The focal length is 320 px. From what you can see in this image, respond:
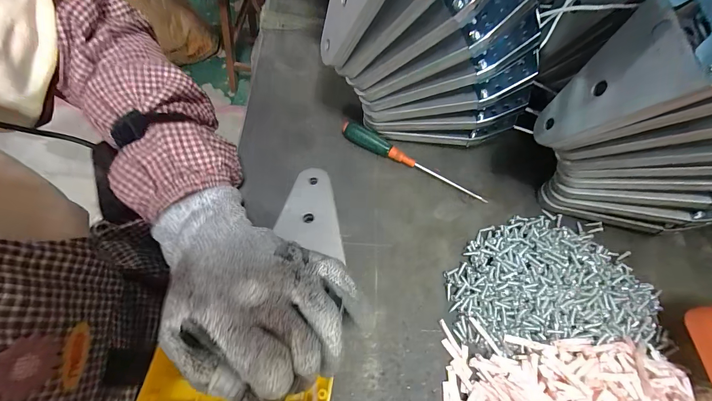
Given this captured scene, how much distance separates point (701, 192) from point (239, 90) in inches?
55.03

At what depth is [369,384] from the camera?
0.233 metres

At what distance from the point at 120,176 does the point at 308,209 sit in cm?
13.3

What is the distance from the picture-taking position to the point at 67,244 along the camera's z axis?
253mm

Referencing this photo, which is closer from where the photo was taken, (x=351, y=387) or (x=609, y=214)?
(x=351, y=387)

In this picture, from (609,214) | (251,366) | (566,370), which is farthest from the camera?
(609,214)

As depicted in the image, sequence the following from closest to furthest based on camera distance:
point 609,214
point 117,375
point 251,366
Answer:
1. point 251,366
2. point 609,214
3. point 117,375

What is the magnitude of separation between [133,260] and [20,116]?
18.5cm

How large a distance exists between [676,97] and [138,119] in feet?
1.091

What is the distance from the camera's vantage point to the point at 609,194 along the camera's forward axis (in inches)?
9.96

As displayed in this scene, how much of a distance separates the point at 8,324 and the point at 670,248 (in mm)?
520

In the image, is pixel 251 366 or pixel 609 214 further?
pixel 609 214

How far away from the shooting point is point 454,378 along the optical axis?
0.233m

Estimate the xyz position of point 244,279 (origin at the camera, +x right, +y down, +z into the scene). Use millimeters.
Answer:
(-61, 43, 172)

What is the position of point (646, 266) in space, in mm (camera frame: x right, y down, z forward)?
(259, 59, 282)

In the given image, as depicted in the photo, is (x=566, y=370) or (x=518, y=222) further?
(x=518, y=222)

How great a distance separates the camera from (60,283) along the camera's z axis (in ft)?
0.795

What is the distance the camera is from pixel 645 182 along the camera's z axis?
0.231 meters

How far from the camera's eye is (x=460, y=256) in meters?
0.273

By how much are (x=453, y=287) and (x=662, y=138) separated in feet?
0.543

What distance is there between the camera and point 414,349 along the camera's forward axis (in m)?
0.244

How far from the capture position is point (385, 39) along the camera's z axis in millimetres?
214

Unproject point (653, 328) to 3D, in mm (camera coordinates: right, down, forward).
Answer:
(237, 102, 251)
